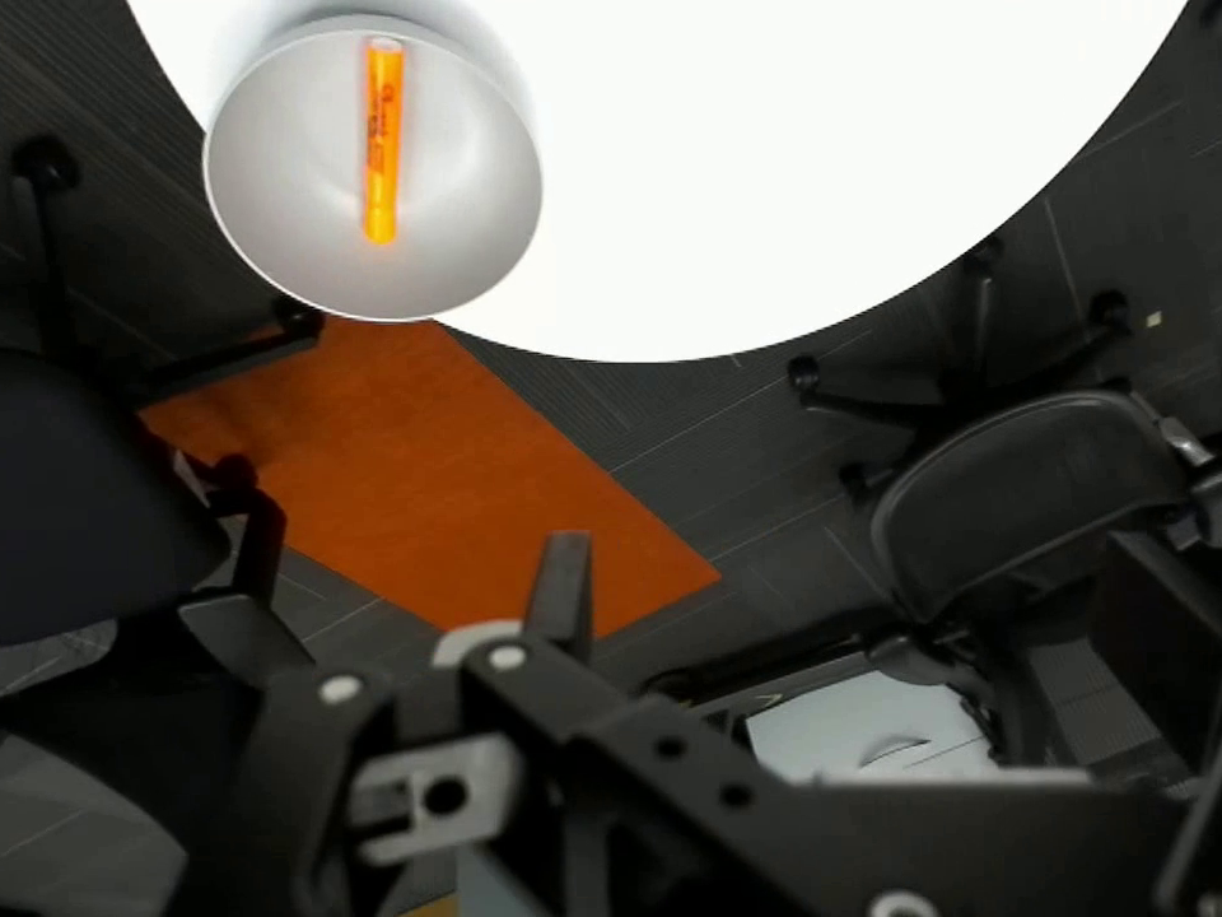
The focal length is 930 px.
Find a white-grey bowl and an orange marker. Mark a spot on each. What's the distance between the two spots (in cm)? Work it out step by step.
White-grey bowl: pixel (281, 157), depth: about 51.6 cm
Orange marker: pixel (383, 201), depth: about 55.3 cm
Difference in the image plane: about 4.7 cm
Depth difference = 55.3 - 51.6 = 3.7 cm
Straight-line distance = sqrt(difference in the image plane^2 + depth difference^2) = sqrt(4.7^2 + 3.7^2) = 6.0 cm
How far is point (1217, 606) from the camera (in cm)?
12.9
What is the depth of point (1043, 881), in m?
0.082
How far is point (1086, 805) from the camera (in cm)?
9.3
